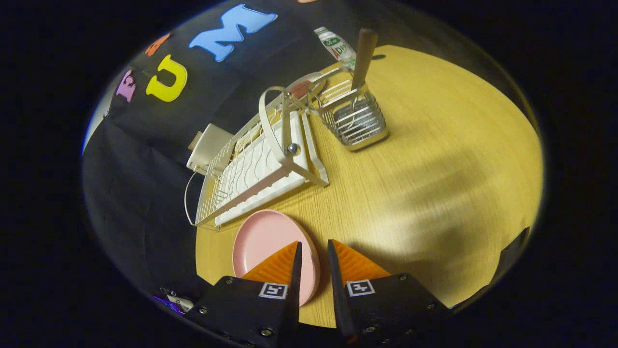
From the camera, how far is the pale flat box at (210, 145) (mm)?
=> 506 mm
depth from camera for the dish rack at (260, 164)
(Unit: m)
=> 0.371 m
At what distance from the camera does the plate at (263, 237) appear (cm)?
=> 24.8 cm
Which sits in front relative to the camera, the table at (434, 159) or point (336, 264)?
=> Point (336, 264)
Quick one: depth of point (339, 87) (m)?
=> 0.346 m
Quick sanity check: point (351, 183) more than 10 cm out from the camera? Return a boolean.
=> True
